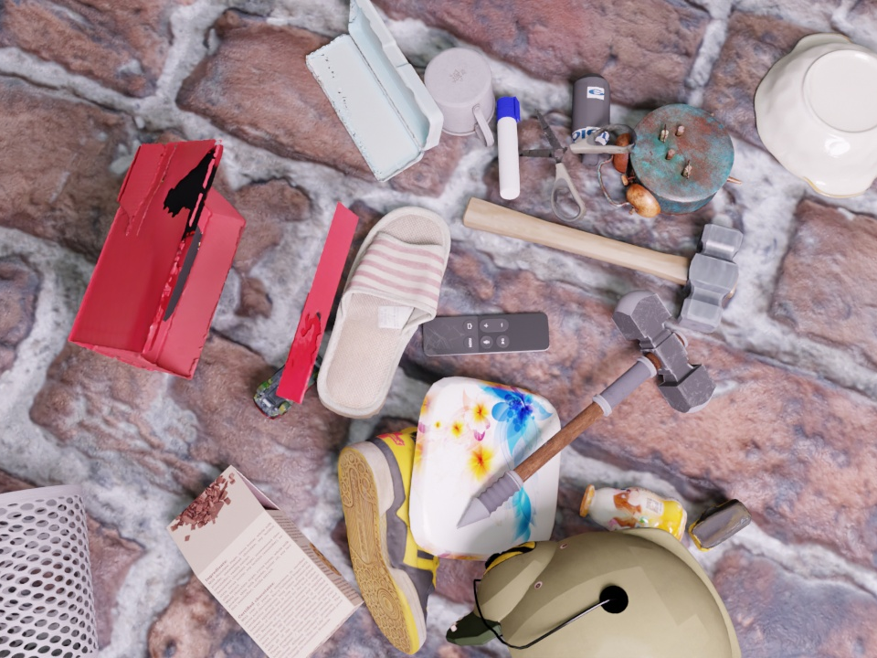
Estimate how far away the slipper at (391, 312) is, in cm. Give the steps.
Edge pixels: (418, 206), (351, 418)
Real span across the view ~ 25.2 cm
Apparent span = sqrt((418 - 351)**2 + (418 - 206)**2) = 222 px
Focal length ~ 840 px
Depth = focal length * real span / apparent span = 840 * 25.2 / 222 = 95.4 cm
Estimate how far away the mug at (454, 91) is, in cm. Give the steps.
Edge pixels: (473, 50), (488, 147)
Real span across the view ~ 11.7 cm
Apparent span = sqrt((488 - 473)**2 + (147 - 50)**2) = 98 px
Depth = focal length * real span / apparent span = 840 * 11.7 / 98 = 100.3 cm
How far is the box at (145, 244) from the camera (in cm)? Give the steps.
Edge pixels: (211, 139), (132, 366)
Real span across the view ~ 23.4 cm
Apparent span = sqrt((211 - 132)**2 + (366 - 139)**2) = 240 px
Depth = focal length * real span / apparent span = 840 * 23.4 / 240 = 81.9 cm
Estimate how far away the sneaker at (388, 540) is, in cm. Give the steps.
Edge pixels: (374, 437), (411, 654)
Real span across the view ~ 23.5 cm
Apparent span = sqrt((411 - 374)**2 + (654 - 437)**2) = 220 px
Depth = focal length * real span / apparent span = 840 * 23.5 / 220 = 89.7 cm
